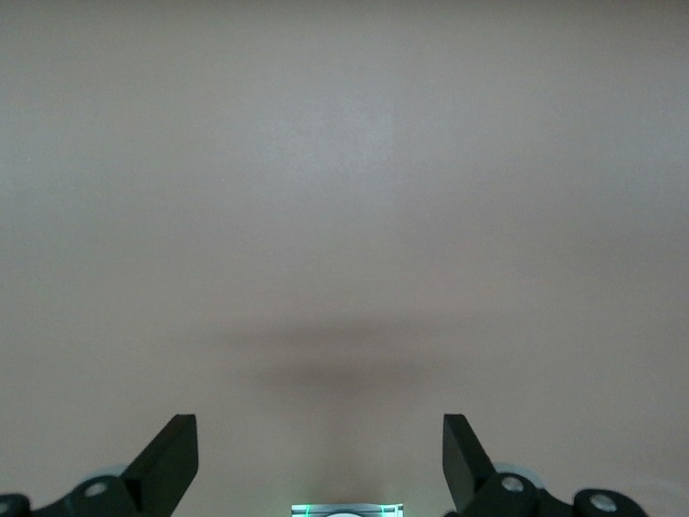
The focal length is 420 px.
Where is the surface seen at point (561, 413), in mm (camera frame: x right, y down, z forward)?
(357, 250, 692)

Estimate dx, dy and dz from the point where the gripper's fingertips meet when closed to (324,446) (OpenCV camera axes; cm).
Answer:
(-2.9, 24.9, 54.2)

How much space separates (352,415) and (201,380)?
258mm

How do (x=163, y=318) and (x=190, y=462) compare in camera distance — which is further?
(x=163, y=318)

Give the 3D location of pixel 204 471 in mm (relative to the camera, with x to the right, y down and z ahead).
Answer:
(-248, 359, 715)

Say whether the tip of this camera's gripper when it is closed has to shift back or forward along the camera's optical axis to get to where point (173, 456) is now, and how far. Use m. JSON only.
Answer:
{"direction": "back", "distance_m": 0.034}

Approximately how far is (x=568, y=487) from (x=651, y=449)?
0.496 feet

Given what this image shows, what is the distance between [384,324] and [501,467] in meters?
0.32

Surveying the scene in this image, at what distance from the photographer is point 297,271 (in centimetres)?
66.6

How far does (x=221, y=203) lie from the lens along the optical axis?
652 millimetres

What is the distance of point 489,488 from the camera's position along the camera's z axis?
0.348 feet

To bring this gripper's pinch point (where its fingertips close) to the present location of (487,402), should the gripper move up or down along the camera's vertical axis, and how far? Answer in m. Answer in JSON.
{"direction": "down", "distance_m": 0.169}

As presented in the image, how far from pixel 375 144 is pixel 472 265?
0.24m

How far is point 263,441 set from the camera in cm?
70.6

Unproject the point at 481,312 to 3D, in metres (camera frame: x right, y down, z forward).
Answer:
(0.216, 0.080, 0.671)

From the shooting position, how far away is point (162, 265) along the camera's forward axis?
667mm

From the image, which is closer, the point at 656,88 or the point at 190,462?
the point at 190,462

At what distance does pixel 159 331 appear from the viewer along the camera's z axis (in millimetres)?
682

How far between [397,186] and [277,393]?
0.39m

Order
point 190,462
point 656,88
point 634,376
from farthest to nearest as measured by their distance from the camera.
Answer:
point 634,376, point 656,88, point 190,462

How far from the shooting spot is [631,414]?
27.20 inches

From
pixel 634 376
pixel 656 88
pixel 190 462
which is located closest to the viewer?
pixel 190 462

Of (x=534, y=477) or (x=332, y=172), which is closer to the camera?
(x=332, y=172)

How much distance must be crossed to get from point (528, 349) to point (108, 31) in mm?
818

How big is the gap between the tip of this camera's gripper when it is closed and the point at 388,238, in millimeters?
508

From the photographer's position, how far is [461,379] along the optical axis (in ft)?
2.25

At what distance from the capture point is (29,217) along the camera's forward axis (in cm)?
65.9
